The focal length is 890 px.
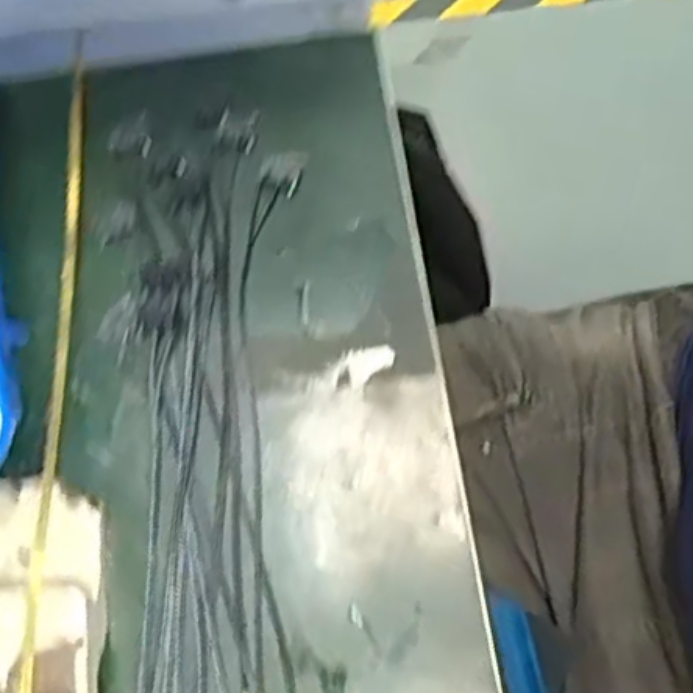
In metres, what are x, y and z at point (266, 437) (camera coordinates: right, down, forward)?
(-0.036, 0.040, 0.399)

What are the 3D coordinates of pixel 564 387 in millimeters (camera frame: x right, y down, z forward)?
(137, 25, 569)

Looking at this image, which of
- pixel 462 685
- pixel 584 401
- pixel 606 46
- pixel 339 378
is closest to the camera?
pixel 462 685

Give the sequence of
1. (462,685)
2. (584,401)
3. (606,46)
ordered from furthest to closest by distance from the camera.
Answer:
1. (606,46)
2. (584,401)
3. (462,685)

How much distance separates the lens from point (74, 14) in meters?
0.422

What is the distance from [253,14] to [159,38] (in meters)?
0.050

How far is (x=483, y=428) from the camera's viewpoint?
564mm

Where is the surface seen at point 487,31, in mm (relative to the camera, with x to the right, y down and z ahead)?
(210, -466, 1289)

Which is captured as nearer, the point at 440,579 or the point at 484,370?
the point at 440,579

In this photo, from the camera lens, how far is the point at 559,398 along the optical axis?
1.847ft

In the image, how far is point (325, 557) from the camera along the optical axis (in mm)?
385

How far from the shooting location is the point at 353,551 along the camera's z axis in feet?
1.264

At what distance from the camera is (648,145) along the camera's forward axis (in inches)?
54.79

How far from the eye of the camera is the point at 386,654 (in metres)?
0.373

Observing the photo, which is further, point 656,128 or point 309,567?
point 656,128

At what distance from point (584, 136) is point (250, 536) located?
45.62 inches

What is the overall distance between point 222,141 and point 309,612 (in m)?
0.223

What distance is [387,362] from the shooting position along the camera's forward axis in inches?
15.95

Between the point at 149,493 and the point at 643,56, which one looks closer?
the point at 149,493

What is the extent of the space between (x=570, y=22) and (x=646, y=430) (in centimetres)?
93.7

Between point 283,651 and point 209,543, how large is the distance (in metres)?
0.053

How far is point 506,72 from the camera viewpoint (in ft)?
4.363
